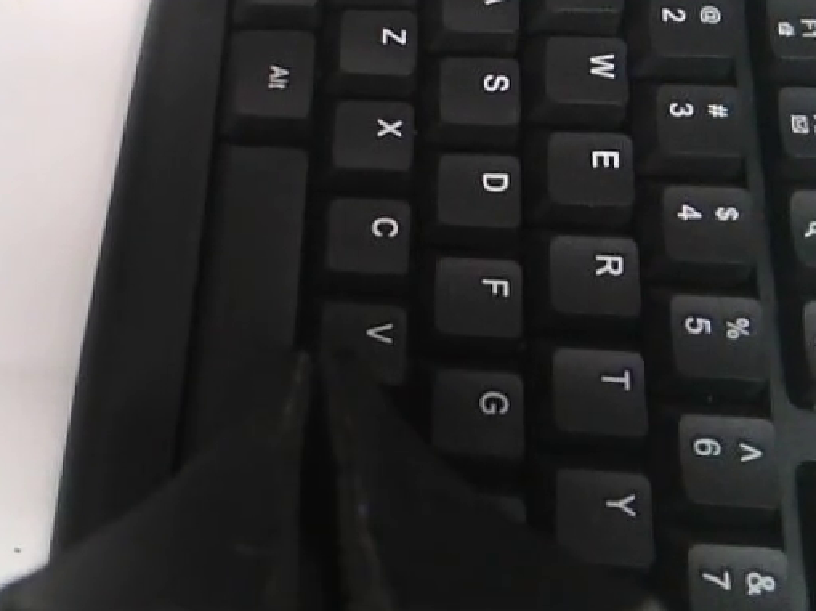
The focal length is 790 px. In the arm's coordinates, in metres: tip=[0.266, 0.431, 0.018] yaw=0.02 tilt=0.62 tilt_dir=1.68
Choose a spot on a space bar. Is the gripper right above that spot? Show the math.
Space bar: pixel (250, 291)
Where the gripper would land: (316, 447)
Error right in the image ≈ -0.011 m
Error up in the image ≈ 0.026 m
Image right, in the arm's axes = (cos(yaw), sin(yaw)) = (cos(0.02), sin(0.02)) = (1.000, 0.020)
Image up, in the arm's axes = (-sin(yaw), cos(yaw)) = (-0.020, 1.000)
Move = error right × image right + error up × image up = -0.011 × (1.000, 0.020) + 0.026 × (-0.020, 1.000) = (-0.012, 0.026) m
Target = tip + move = (0.266, 0.431) + (-0.012, 0.026) = (0.254, 0.457) m
Distance to move = √((-0.012)² + 0.026²) = 0.029 m
Lined up (within 0.02 m)? 0.029 ≥ 0.02, so no
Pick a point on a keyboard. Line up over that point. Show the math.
Keyboard: pixel (499, 180)
Where the gripper would land: (316, 447)
Error right in the image ≈ 0.032 m
Error up in the image ≈ 0.046 m
Image right, in the arm's axes = (cos(yaw), sin(yaw)) = (cos(0.02), sin(0.02)) = (1.000, 0.020)
Image up, in the arm's axes = (-sin(yaw), cos(yaw)) = (-0.020, 1.000)
Move = error right × image right + error up × image up = 0.032 × (1.000, 0.020) + 0.046 × (-0.020, 1.000) = (0.031, 0.047) m
Target = tip + move = (0.266, 0.431) + (0.031, 0.047) = (0.297, 0.478) m
Distance to move = √(0.031² + 0.047²) = 0.056 m
Lined up to begin with (within 0.02 m)? 0.056 ≥ 0.02, so no
